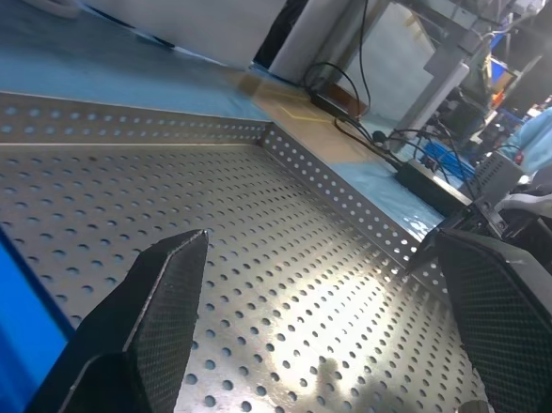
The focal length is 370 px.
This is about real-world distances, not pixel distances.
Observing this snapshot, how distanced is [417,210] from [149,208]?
1.875 feet

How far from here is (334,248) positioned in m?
0.395

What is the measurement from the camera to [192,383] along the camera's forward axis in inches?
7.39

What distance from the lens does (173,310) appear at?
0.076 m

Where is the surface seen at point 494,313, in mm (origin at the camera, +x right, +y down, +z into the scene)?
(45, 22, 75)

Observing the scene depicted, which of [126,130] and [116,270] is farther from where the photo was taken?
[126,130]

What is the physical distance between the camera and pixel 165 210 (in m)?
0.289

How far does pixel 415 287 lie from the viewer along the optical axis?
0.420 m

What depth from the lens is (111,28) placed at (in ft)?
1.968

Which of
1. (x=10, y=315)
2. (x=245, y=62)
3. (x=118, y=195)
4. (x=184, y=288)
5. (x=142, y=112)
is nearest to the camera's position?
(x=184, y=288)

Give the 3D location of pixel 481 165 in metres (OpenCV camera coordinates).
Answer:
(0.607, -0.121, 1.078)

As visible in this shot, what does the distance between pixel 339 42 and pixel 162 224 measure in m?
0.974

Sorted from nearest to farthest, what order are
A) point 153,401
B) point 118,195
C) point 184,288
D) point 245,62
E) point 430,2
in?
1. point 153,401
2. point 184,288
3. point 118,195
4. point 245,62
5. point 430,2

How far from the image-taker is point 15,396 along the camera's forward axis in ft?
0.343

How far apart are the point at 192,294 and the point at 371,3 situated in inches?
46.64

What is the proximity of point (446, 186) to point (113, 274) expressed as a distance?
0.786 metres

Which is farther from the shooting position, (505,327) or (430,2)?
(430,2)

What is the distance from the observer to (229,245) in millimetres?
299

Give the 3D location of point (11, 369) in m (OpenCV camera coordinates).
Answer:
(-0.077, 0.048, 0.106)

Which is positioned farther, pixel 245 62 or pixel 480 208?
pixel 245 62

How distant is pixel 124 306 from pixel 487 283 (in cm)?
7.3

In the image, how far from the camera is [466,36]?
89.8 cm

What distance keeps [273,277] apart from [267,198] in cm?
12.8
